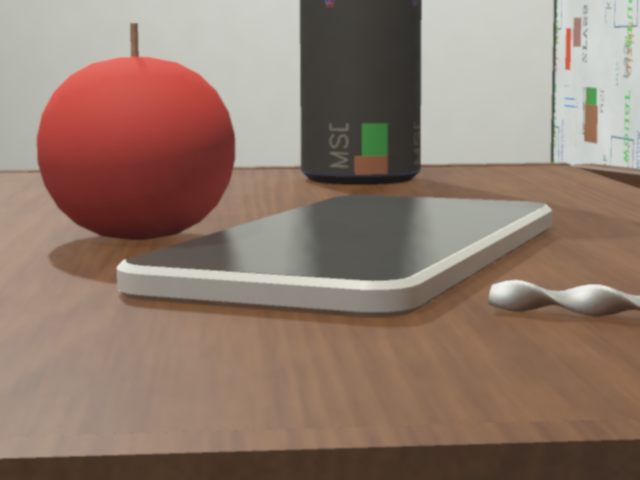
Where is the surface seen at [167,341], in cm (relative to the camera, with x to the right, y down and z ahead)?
(-3.1, 2.1, 26.3)

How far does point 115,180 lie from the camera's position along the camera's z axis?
0.372 m

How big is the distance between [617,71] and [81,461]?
0.745 metres

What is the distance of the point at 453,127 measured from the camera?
343.1 cm

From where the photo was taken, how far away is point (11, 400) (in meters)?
0.220

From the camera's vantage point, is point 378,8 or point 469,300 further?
point 378,8

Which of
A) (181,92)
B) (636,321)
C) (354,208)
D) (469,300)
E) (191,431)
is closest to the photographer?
(191,431)

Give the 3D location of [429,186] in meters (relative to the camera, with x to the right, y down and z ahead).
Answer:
(0.046, -0.023, 0.547)

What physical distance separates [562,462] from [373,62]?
1.196 feet

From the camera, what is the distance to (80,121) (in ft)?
1.225

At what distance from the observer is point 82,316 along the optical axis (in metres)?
0.288

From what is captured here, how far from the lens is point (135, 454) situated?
0.189 m

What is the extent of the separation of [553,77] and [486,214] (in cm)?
63.7

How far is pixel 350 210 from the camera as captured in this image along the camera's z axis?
0.404m

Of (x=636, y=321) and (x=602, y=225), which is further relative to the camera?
(x=602, y=225)

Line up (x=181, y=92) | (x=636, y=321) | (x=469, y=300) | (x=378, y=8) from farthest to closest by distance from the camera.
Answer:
(x=378, y=8)
(x=181, y=92)
(x=469, y=300)
(x=636, y=321)

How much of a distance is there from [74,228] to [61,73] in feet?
12.015

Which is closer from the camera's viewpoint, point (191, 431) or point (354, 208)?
point (191, 431)

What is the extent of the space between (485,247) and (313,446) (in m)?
0.157

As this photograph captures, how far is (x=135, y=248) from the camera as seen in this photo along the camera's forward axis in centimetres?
38.4

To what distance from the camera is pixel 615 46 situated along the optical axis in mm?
882

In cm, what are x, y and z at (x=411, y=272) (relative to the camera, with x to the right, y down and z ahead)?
(2.1, 0.7, 29.4)

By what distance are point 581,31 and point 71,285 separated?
2.253ft
